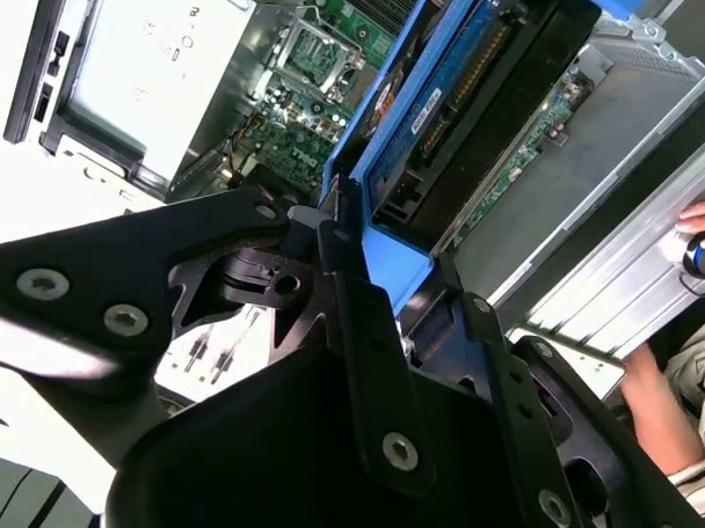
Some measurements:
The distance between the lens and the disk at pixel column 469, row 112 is 135 millimetres.
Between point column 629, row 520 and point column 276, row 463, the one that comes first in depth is point column 276, row 463.
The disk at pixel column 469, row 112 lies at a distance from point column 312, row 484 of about 112 millimetres.
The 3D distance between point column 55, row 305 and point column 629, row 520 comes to 103 millimetres.
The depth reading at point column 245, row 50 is 300 millimetres.
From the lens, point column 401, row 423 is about 70 millimetres away.
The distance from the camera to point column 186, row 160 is 318 millimetres.
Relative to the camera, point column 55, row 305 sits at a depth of 63 millimetres.
